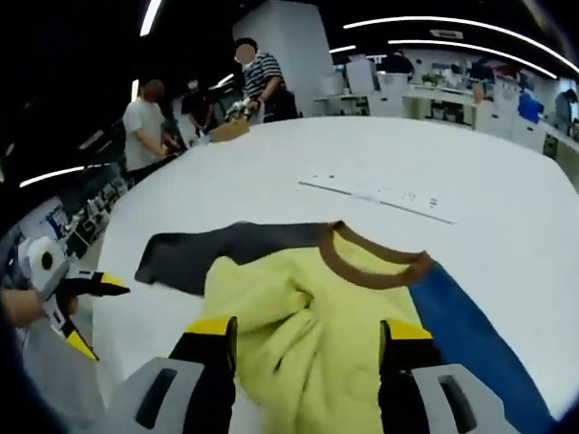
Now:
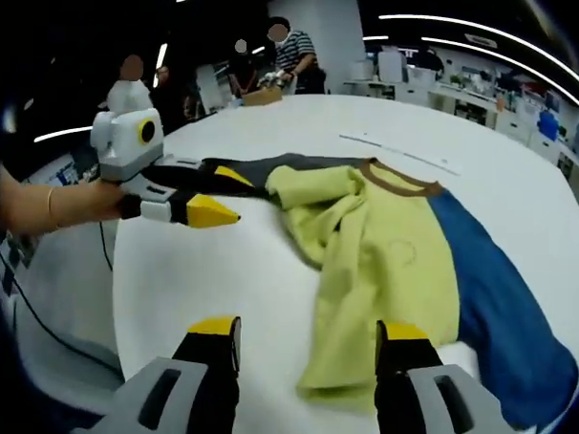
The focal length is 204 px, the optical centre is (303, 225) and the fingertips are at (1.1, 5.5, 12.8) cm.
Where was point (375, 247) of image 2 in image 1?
[323, 395]
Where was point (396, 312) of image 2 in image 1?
out of view
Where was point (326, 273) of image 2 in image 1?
[267, 421]
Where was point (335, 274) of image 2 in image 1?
[275, 427]
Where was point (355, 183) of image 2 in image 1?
[303, 294]
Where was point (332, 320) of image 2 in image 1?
out of view
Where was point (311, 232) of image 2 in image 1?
[249, 371]
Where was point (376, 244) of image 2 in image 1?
[327, 388]
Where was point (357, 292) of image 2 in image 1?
out of view
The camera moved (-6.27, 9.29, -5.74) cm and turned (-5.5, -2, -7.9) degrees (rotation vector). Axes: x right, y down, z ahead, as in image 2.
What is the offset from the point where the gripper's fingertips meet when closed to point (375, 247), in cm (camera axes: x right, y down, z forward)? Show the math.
In image 1: (323, 395)
Lens distortion: too large to triangulate
Depth by eye ≈ 17.1 cm
Right of the camera ≈ 6.3 cm
Down from the camera ≈ 1.9 cm
Offset = (right, down, depth) - fingertips = (6.3, 1.9, 17.1) - (1.1, 5.5, 12.8) = (5.2, -3.6, 4.3) cm
Would closing now pinch that exact spot? no
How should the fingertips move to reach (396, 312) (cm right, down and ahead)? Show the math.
In image 1: out of view, so can't triangulate
Depth by eye ≈ 13.7 cm
Right of the camera ≈ 7.3 cm
Down from the camera ≈ 6.8 cm
Offset = (right, down, depth) - fingertips = (7.3, 6.8, 13.7) - (1.1, 5.5, 12.8) = (6.2, 1.3, 0.9) cm
Would closing now pinch that exact spot? no
